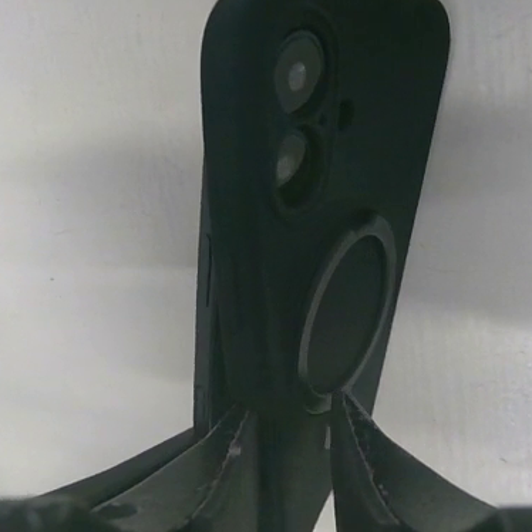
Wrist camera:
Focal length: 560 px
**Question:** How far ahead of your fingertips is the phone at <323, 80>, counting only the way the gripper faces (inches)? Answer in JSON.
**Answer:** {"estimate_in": 1.4}

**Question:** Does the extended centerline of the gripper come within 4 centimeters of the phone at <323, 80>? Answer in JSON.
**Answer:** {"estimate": false}

